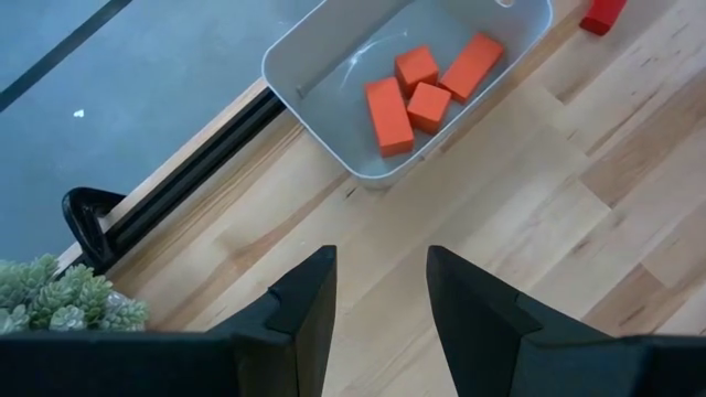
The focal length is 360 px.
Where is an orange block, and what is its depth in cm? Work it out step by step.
Pixel: (477, 60)
Edges: (458, 57), (483, 76)
Span in the image = sqrt((483 - 458)^2 + (76 - 57)^2) = 31 px
Physical span: about 2.9 cm
Depth = focal length * physical span / span in the image = 360 * 2.9 / 31 = 33.7 cm
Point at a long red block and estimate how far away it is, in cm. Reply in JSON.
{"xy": [599, 20], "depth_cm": 32.0}
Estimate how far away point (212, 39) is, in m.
1.357
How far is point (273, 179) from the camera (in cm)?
33.5
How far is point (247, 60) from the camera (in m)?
1.324
